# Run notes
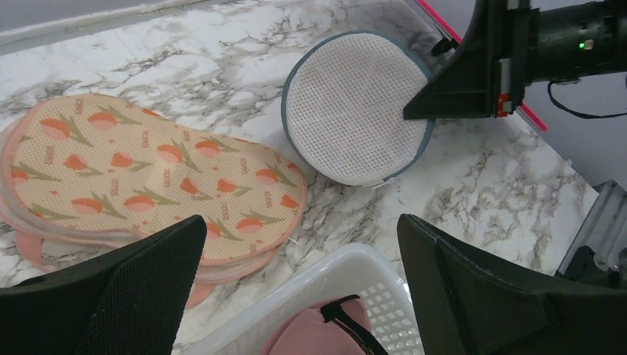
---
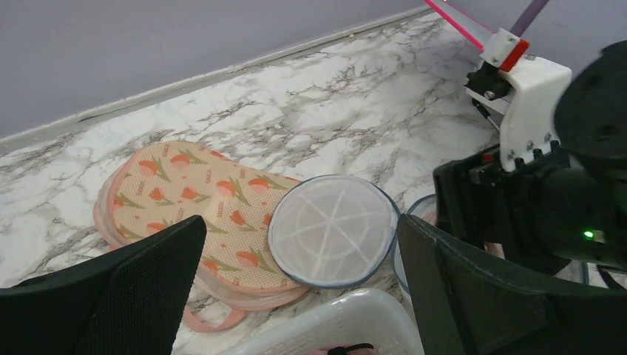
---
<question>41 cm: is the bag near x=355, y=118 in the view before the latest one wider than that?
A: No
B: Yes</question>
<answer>A</answer>
